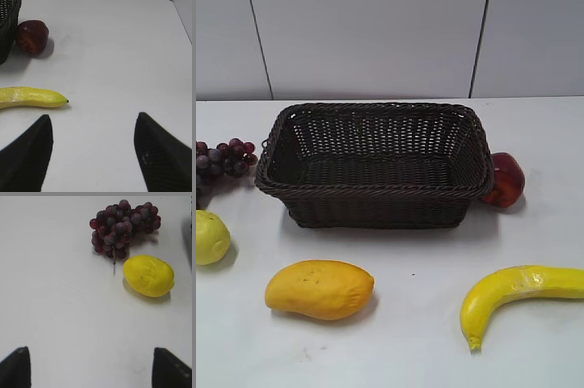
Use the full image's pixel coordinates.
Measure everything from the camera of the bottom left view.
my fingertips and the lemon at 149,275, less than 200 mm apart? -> no
